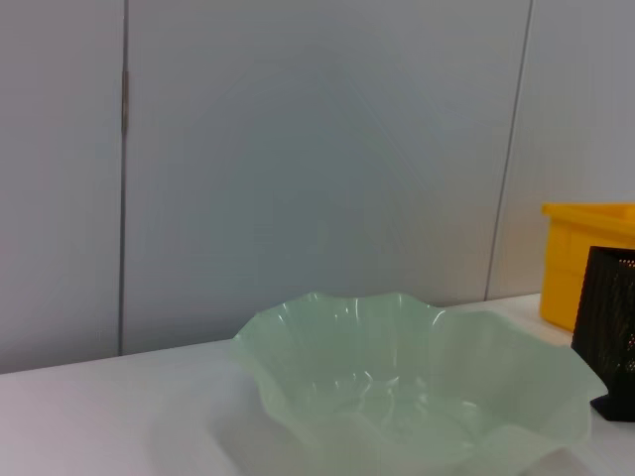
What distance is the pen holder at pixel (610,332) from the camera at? 42.5 cm
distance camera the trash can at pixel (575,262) 57.4 cm
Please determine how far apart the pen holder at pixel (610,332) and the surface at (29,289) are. 40.9 cm
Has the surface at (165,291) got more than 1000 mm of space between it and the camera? nope
